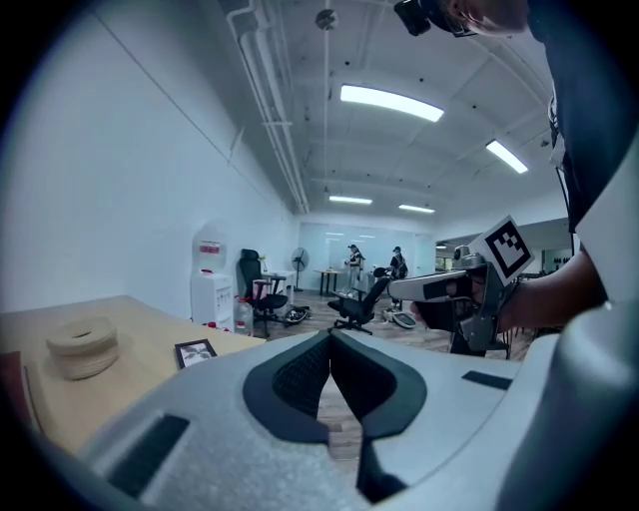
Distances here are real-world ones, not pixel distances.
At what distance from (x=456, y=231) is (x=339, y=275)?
4.274m

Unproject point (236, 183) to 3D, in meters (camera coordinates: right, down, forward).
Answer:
(-1.159, -0.980, 1.719)

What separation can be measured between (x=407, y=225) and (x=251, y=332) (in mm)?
5573

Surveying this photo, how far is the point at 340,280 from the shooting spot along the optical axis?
15.840 ft

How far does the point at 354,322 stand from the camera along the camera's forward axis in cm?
215.0

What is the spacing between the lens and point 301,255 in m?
4.989

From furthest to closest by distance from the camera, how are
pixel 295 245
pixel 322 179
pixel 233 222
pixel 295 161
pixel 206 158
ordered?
1. pixel 295 245
2. pixel 322 179
3. pixel 295 161
4. pixel 233 222
5. pixel 206 158

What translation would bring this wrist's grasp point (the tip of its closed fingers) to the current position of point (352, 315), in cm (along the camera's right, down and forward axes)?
(36.0, 69.3, 171.8)

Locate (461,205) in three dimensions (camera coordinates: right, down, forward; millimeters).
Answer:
(4550, -1724, 3824)

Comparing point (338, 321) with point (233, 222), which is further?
point (338, 321)

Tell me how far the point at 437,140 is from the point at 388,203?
110.63 inches

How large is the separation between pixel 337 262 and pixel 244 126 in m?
4.346

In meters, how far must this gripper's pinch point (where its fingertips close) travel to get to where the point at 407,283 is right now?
0.128

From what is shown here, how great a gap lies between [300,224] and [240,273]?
11.308 feet

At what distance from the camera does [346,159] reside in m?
3.600

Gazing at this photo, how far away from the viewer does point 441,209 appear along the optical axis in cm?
474.0

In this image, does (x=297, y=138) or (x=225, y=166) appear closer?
(x=225, y=166)

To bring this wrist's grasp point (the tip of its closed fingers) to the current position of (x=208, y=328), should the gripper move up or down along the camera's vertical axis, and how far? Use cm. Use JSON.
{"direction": "down", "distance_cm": 23.8}

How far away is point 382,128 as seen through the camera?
7.856 feet

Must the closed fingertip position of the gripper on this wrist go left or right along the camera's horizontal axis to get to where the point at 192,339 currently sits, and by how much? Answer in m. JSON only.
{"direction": "left", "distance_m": 0.465}

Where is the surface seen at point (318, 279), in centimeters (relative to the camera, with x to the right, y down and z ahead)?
(-19.9, 77.5, 506.7)

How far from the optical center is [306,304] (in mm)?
3487

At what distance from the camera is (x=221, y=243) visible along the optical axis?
1.251 metres

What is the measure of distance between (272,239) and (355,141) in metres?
2.951

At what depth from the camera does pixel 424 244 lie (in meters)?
4.983

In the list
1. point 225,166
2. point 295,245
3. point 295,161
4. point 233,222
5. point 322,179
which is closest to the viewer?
point 225,166

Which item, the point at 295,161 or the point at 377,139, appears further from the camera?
the point at 377,139
